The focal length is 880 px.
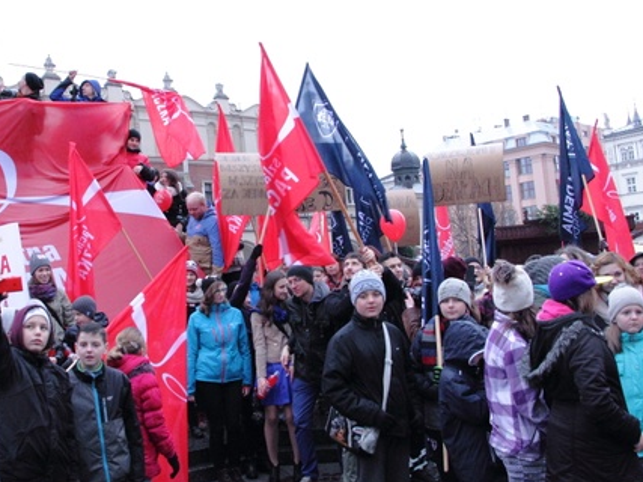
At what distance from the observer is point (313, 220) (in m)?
14.9

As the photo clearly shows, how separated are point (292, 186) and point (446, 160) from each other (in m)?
2.29

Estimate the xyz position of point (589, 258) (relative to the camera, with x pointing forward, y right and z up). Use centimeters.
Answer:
(755, 224, -14)

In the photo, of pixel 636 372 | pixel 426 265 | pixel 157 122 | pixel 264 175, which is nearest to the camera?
pixel 636 372

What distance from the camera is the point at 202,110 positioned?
2047 inches

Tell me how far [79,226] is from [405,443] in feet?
12.1

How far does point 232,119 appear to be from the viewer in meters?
52.6

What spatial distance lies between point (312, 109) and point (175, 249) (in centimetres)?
243

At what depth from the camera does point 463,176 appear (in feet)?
33.2

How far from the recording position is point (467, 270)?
30.6ft

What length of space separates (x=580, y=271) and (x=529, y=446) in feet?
3.46

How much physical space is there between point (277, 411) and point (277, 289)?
115 cm

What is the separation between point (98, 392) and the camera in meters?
5.21

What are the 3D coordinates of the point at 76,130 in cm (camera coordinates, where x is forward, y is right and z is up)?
(1030, -294, 133)

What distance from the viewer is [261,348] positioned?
8179 mm

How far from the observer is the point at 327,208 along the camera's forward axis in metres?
11.3

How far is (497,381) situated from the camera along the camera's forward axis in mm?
5225

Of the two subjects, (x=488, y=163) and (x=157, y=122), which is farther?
(x=157, y=122)

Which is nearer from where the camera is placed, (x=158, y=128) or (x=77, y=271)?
(x=77, y=271)

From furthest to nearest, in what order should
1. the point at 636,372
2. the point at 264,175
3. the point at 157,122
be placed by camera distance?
the point at 157,122
the point at 264,175
the point at 636,372

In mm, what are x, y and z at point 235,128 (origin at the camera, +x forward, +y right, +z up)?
(52443, -5165, 6754)

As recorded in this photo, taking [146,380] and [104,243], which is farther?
[104,243]

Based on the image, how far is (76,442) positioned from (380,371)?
196 cm
